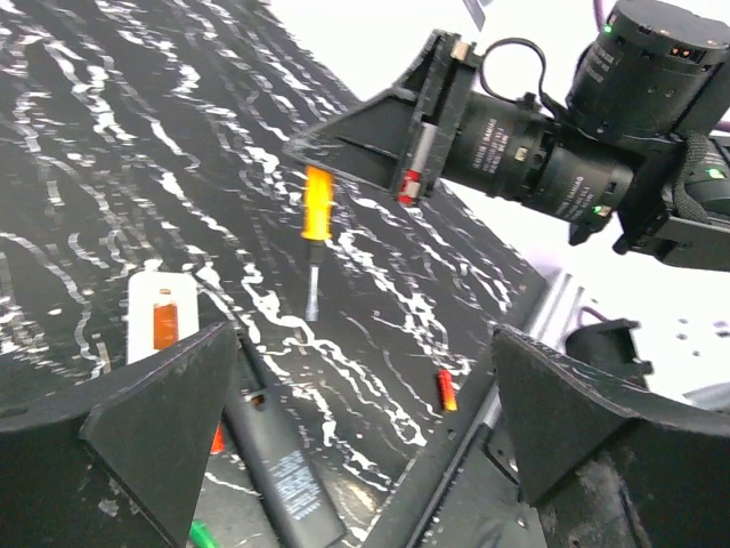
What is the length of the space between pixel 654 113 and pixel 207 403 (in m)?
0.245

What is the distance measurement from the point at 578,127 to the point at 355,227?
328mm

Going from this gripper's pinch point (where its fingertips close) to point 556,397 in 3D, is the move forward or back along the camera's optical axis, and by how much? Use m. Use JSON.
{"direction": "back", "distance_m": 0.049}

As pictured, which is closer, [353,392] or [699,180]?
[699,180]

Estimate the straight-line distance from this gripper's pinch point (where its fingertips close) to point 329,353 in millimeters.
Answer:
286

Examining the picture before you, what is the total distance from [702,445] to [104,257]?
0.410 metres

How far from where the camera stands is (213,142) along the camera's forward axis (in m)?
0.506

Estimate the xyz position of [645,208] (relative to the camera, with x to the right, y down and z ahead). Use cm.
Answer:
(16.4, -4.1, 26.0)

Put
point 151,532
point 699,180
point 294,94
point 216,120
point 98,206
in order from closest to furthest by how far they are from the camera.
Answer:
point 151,532, point 699,180, point 98,206, point 216,120, point 294,94

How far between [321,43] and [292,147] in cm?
56.3

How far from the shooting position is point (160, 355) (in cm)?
11.1

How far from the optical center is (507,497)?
43.4 centimetres

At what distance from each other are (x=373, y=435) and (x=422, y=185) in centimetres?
24.3

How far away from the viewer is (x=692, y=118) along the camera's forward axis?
230 mm

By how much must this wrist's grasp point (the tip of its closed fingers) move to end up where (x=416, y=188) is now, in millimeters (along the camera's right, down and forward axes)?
(32, -73, 119)

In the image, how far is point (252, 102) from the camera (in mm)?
580

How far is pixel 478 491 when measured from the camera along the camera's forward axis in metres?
0.424

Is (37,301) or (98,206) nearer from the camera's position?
(37,301)

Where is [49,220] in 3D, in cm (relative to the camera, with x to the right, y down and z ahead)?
(-26.1, -4.7, 36.3)

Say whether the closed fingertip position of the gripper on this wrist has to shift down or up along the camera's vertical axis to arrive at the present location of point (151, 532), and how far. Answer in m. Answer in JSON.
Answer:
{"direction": "down", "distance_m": 0.035}

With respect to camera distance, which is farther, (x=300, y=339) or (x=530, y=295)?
(x=530, y=295)

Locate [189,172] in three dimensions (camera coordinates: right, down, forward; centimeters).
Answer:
(-18.5, -11.0, 46.3)

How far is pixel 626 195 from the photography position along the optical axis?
0.851 ft

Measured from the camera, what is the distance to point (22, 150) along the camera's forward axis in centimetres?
38.4

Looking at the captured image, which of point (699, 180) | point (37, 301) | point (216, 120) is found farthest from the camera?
point (216, 120)

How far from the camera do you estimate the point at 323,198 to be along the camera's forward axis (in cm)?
30.8

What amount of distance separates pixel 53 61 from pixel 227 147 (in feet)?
0.617
